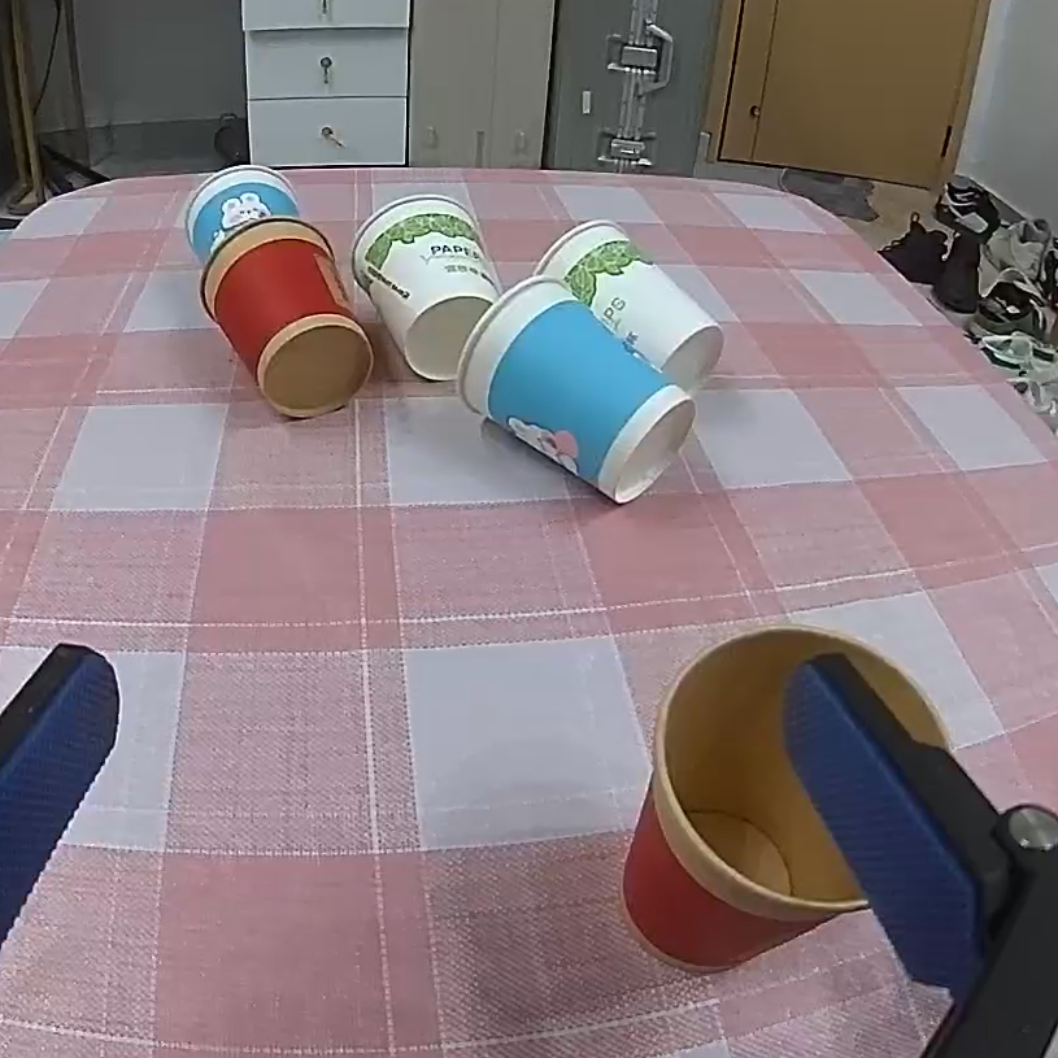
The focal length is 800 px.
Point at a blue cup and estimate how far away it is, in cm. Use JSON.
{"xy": [544, 366], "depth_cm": 32.4}
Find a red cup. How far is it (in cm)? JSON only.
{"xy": [270, 284], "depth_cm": 36.9}
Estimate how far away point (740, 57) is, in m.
2.020
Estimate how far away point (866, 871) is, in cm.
8.1
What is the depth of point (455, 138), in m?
1.645
